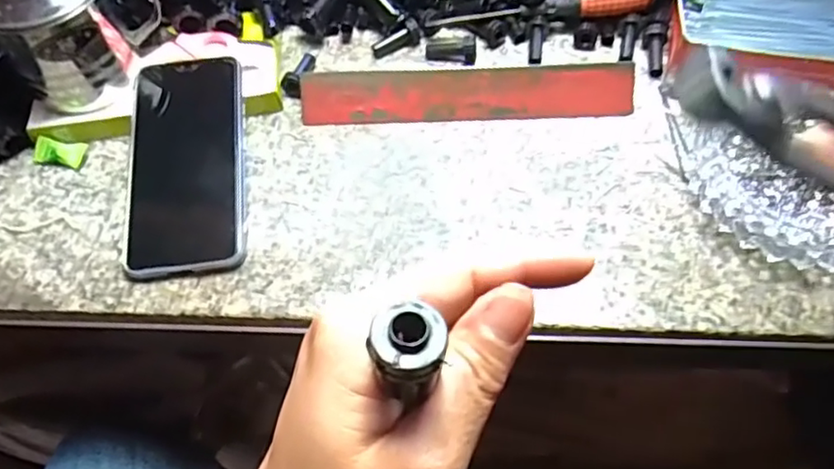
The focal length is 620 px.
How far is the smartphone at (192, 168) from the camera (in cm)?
41.0
